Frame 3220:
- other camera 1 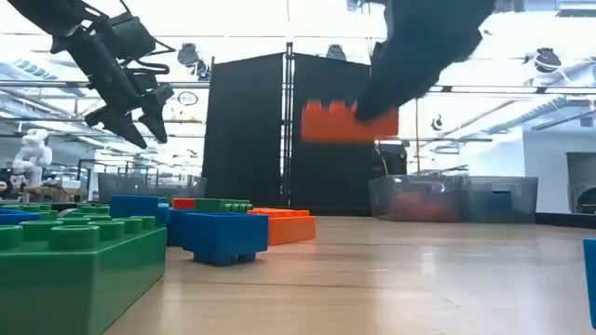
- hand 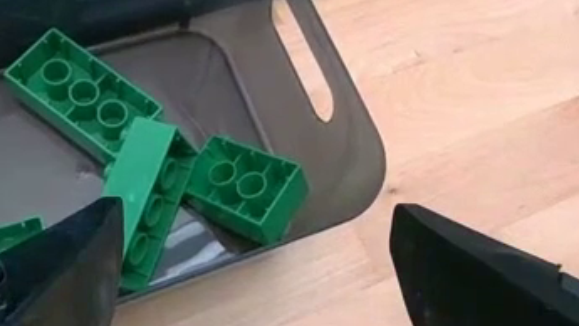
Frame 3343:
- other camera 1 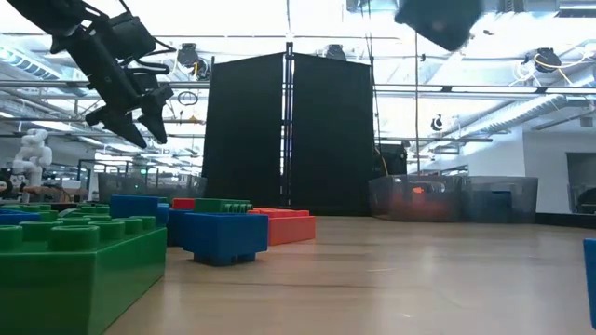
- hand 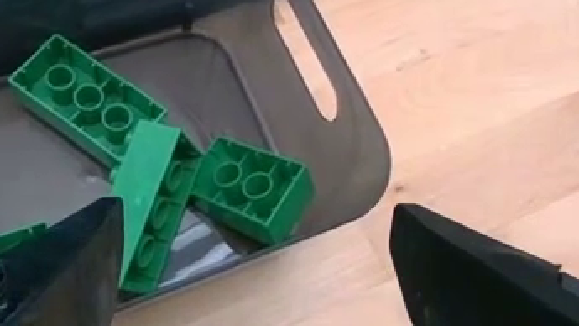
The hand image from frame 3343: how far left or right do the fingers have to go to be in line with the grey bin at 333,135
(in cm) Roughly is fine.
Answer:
4 right
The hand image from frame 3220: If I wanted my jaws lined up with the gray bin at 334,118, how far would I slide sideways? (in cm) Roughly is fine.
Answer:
4 right
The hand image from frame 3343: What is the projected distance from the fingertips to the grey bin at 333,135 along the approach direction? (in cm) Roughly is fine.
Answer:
11
